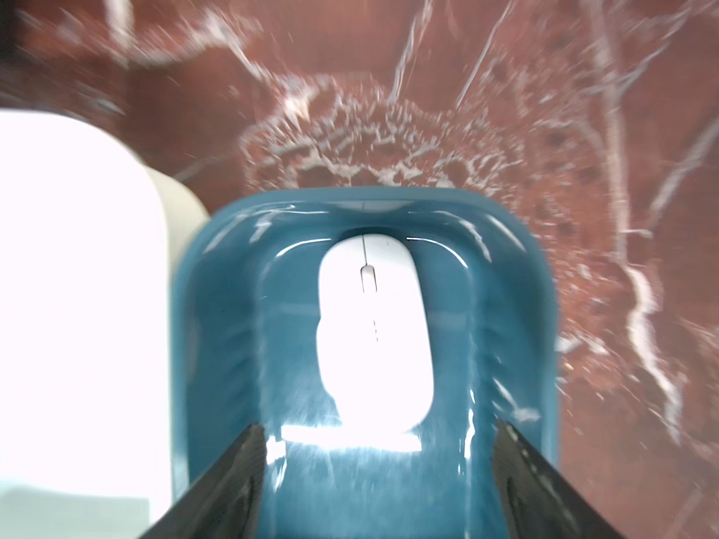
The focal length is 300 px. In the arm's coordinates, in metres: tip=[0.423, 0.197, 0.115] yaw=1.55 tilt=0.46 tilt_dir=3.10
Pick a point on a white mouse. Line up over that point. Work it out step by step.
White mouse: at (371, 332)
Going straight down, the gripper lands at: (379, 365)
Error right in the picture ≈ -0.004 m
Error up in the picture ≈ 0.017 m
Picture right, in the arm's axes = (cos(yaw), sin(yaw)) = (cos(1.55), sin(1.55)) = (0.021, 1.000)
Picture up, in the arm's axes = (-sin(yaw), cos(yaw)) = (-1.000, 0.021)
Move = error right · picture right + error up · picture up = -0.004 · (0.021, 1.000) + 0.017 · (-1.000, 0.021) = (-0.017, -0.004) m
Goal = tip + move = (0.423, 0.197) + (-0.017, -0.004) = (0.406, 0.193) m
Distance to move = √((-0.017)² + (-0.004)²) = 0.017 m
Lined up before moving (within 0.02 m)? 0.017 < 0.02, so yes
